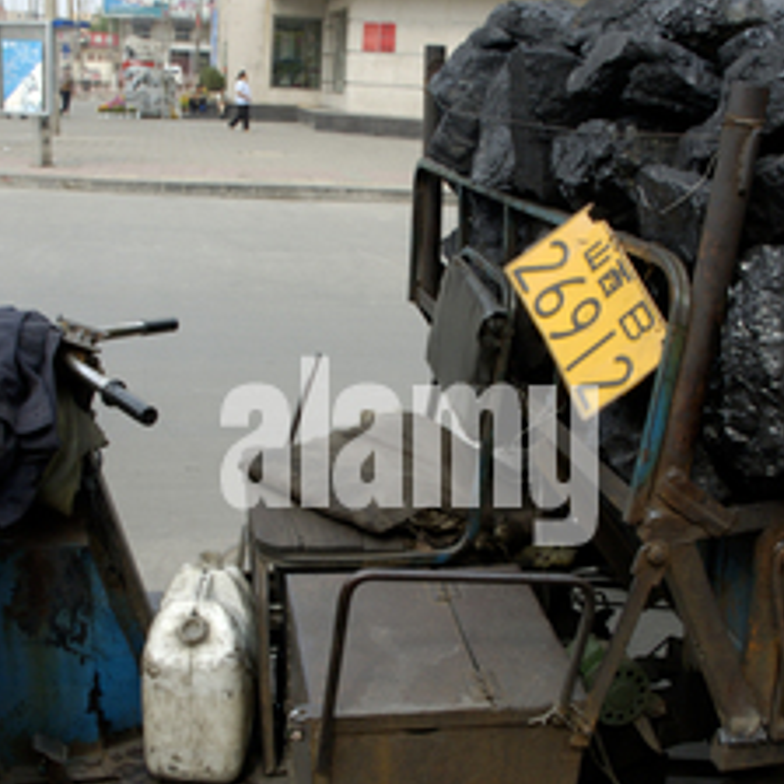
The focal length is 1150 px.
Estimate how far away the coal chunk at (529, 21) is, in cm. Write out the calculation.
Edge pixels: (484, 21), (572, 20)
Real size ≈ 28.1 cm
Size in pixels = sqrt((572 - 484)^2 + (21 - 20)^2) = 88 px
Distance from the camera = focal length * real size / size in pixels = 1150 * 28.1 / 88 = 367.2 cm
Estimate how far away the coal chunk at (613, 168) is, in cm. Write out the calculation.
Edge pixels: (551, 148), (676, 148)
Real size ≈ 28.4 cm
Size in pixels = 676 - 551 = 125 px
Distance from the camera = focal length * real size / size in pixels = 1150 * 28.4 / 125 = 261.3 cm
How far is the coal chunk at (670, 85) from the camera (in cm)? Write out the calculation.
Edge pixels: (629, 70), (718, 103)
Real size ≈ 21.6 cm
Size in pixels = sqrt((718 - 629)^2 + (103 - 70)^2) = 95 px
Distance from the camera = focal length * real size / size in pixels = 1150 * 21.6 / 95 = 261.5 cm
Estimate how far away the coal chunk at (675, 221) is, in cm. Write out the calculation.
Edge pixels: (687, 170), (687, 265)
Real size ≈ 18.5 cm
Size in pixels = 265 - 170 = 95 px
Distance from the camera = focal length * real size / size in pixels = 1150 * 18.5 / 95 = 223.9 cm
